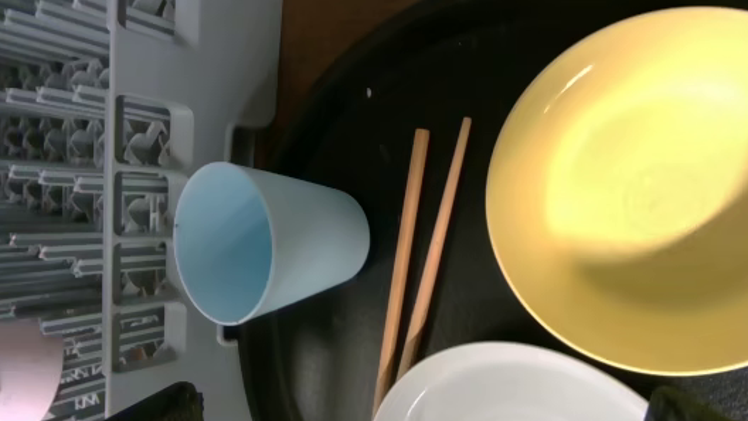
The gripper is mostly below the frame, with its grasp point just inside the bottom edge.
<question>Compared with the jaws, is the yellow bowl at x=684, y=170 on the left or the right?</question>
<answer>right</answer>
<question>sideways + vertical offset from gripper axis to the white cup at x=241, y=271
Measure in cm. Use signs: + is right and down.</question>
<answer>-10.1, 5.1</answer>
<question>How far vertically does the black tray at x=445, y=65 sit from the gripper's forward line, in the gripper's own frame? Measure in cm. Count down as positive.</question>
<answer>-5.4</answer>
